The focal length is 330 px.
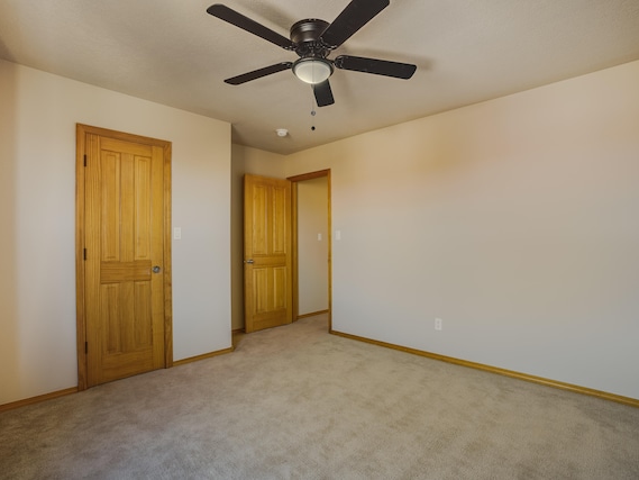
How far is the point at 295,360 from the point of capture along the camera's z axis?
3386 millimetres

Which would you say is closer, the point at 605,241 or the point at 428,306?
the point at 605,241

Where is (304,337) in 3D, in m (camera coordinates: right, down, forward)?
(-0.18, 1.23, 4.18)

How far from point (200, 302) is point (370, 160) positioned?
2.53 metres

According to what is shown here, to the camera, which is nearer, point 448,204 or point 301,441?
point 301,441

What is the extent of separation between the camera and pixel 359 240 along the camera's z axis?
4113 millimetres

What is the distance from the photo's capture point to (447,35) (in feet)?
6.87

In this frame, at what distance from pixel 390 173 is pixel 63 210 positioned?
3117 millimetres

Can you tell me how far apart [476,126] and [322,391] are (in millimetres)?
2788

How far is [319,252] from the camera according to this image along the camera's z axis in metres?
5.49

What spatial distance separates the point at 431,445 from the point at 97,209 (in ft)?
10.2

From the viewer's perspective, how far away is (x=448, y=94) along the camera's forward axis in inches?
116

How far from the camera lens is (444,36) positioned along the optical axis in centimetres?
211

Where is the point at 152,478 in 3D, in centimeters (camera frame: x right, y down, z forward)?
(-86, 123, 175)

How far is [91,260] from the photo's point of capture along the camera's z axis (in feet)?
9.48

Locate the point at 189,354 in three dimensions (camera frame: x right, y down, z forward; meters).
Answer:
(-1.33, 1.17, 3.46)

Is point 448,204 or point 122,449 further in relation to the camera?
point 448,204

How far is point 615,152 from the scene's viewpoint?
241cm

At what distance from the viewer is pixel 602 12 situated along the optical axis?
6.06ft

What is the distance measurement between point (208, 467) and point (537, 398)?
2.38 m

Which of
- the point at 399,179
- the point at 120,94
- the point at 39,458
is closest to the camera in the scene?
the point at 39,458

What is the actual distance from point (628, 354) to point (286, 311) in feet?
12.4

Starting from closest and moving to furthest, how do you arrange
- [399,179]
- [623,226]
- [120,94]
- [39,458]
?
[39,458]
[623,226]
[120,94]
[399,179]
